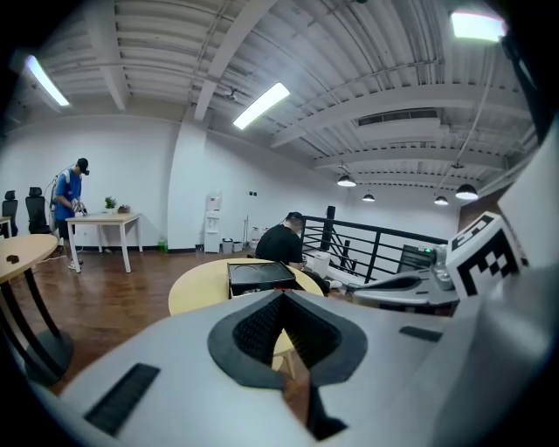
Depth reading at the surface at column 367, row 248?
4.57 metres.
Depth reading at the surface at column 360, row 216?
5.65 metres.
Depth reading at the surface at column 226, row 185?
2.74 metres.
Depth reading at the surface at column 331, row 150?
3.39 metres.
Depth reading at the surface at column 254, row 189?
3.19 metres.
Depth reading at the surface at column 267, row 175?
3.35 metres.
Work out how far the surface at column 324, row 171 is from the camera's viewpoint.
4.72 metres.
